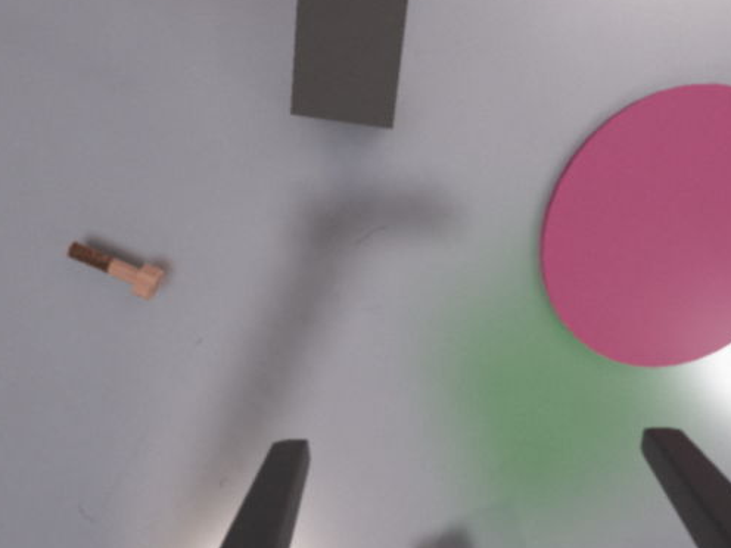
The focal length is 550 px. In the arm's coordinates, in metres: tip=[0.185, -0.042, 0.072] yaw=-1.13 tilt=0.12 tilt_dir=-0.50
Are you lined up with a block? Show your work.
Block: pixel (348, 49)
Spot straight below the gripper: (415, 285)
Offset right in the picture: about -0.018 m
Offset up in the picture: about 0.075 m
Picture right, in the arm's axes = (cos(yaw), sin(yaw)) = (cos(-1.13), sin(-1.13)) = (0.427, -0.904)
Picture up, in the arm's axes = (-sin(yaw), cos(yaw)) = (0.904, 0.427)
Move = offset right * picture right + offset up * picture up = -0.018 * (0.427, -0.904) + 0.075 * (0.904, 0.427) = (0.060, 0.048) m
Target = tip + move = (0.185, -0.042) + (0.060, 0.048) = (0.245, 0.006) m
Distance to move = sqrt(0.060^2 + 0.048^2) = 0.077 m
Lined up (within 0.02 m)? 0.077 >= 0.02, so no
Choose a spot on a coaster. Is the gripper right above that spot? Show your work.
Coaster: pixel (680, 224)
Spot straight below the gripper: (415, 285)
Offset right in the picture: about 0.095 m
Offset up in the picture: about 0.017 m
Picture right, in the arm's axes = (cos(yaw), sin(yaw)) = (cos(-1.13), sin(-1.13)) = (0.427, -0.904)
Picture up, in the arm's axes = (-sin(yaw), cos(yaw)) = (0.904, 0.427)
Move = offset right * picture right + offset up * picture up = 0.095 * (0.427, -0.904) + 0.017 * (0.904, 0.427) = (0.056, -0.079) m
Target = tip + move = (0.185, -0.042) + (0.056, -0.079) = (0.241, -0.121) m
Distance to move = sqrt(0.056^2 + (-0.079)^2) = 0.097 m
Lined up (within 0.02 m)? 0.097 >= 0.02, so no
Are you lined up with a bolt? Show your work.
Bolt: pixel (120, 268)
Spot straight below the gripper: (415, 285)
Offset right in the picture: about -0.098 m
Offset up in the picture: about 0.014 m
Picture right, in the arm's axes = (cos(yaw), sin(yaw)) = (cos(-1.13), sin(-1.13)) = (0.427, -0.904)
Picture up, in the arm's axes = (-sin(yaw), cos(yaw)) = (0.904, 0.427)
Move = offset right * picture right + offset up * picture up = -0.098 * (0.427, -0.904) + 0.014 * (0.904, 0.427) = (-0.029, 0.095) m
Target = tip + move = (0.185, -0.042) + (-0.029, 0.095) = (0.156, 0.053) m
Distance to move = sqrt((-0.029)^2 + 0.095^2) = 0.099 m
Lined up (within 0.02 m)? 0.099 >= 0.02, so no
